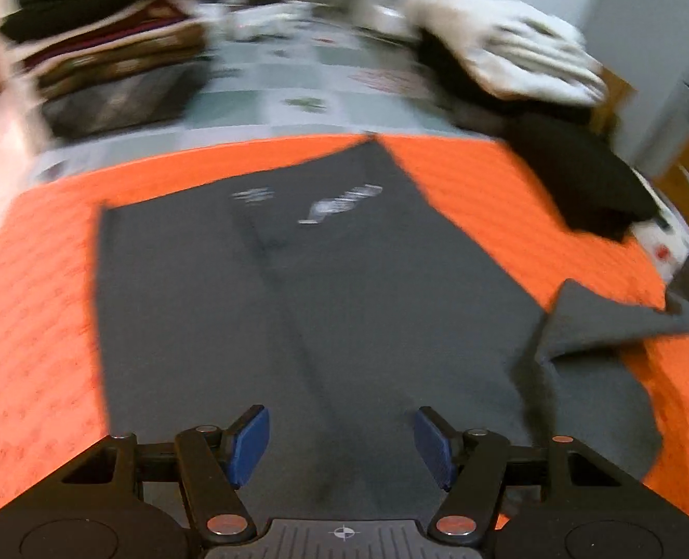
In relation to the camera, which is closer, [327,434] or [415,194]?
[327,434]

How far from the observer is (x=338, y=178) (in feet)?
1.169

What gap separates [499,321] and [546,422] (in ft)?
0.297

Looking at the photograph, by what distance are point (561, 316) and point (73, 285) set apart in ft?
1.312

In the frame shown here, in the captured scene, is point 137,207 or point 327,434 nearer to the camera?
point 327,434

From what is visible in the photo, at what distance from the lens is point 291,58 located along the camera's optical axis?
1.845ft

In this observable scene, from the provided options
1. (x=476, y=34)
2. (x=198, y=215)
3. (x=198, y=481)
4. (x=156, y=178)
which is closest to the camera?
(x=198, y=481)

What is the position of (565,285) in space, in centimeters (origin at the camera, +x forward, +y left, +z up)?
(32.8, -21.0, -0.1)

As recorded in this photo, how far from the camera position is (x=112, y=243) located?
0.846 feet

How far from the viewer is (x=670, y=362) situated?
31.6cm

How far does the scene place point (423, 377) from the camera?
0.238m

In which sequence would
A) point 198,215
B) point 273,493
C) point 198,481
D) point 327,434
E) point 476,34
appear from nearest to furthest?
point 198,481 → point 273,493 → point 327,434 → point 198,215 → point 476,34

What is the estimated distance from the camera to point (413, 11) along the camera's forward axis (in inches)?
19.71

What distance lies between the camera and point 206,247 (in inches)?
10.64

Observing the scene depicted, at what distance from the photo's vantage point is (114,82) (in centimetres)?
33.0

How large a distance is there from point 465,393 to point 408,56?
66.9cm

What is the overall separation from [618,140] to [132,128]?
136.6 centimetres

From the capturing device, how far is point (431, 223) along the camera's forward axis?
0.342 metres

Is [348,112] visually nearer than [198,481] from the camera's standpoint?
No

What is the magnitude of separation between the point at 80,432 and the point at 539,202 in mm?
504

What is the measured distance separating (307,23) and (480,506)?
2.960 feet

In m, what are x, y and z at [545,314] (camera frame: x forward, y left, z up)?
(0.312, -0.178, -0.028)

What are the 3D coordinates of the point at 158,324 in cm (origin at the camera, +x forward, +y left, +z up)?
(23.1, 12.1, -2.7)
